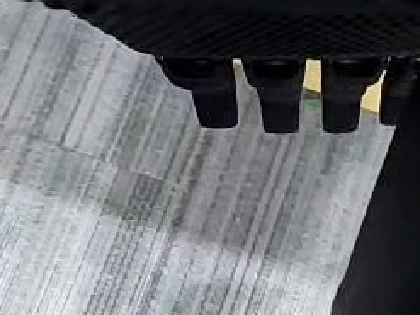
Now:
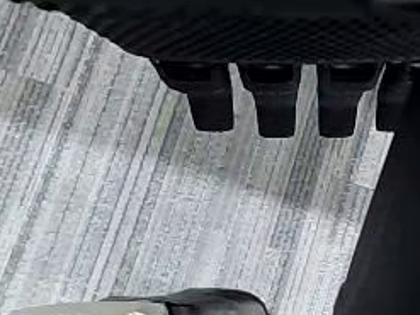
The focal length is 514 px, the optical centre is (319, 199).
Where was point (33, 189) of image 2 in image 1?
[142, 288]
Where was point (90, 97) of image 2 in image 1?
[200, 193]
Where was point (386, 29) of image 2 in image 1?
on the gripper
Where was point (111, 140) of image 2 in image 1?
[219, 237]
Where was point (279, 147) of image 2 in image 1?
hidden
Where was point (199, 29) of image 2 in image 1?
on the gripper
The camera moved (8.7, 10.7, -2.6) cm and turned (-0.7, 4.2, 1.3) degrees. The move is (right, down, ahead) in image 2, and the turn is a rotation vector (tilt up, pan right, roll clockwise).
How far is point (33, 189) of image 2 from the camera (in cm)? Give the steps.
Same point in image 1: (142, 288)
Lens distortion: small
With the camera's turn undone = (142, 288) rotated by (0.7, -4.2, -1.3) degrees = (101, 289)
Disparity in y = 289 − 189 = 100 px
Pixels from centre = 289 − 199 = 90 px
Depth = (focal length × move down − pixels from centre × move ahead) / disparity = (514 × 10.7 − 90 × (-2.6)) / 100 = (5499.8 − (-234)) / 100 = 5733.8 / 100 = 57.3 cm
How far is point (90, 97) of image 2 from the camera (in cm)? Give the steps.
Same point in image 1: (200, 193)
Lens distortion: small
With the camera's turn undone = (200, 193) rotated by (0.7, -4.2, -1.3) degrees = (159, 190)
Disparity in y = 190 − 97 = 93 px
Pixels from centre = 190 − 199 = -9 px
Depth = (focal length × move down − pixels from centre × move ahead) / disparity = (514 × 10.7 − (-9) × (-2.6)) / 93 = (5499.8 − 23.4) / 93 = 5476.4 / 93 = 58.9 cm
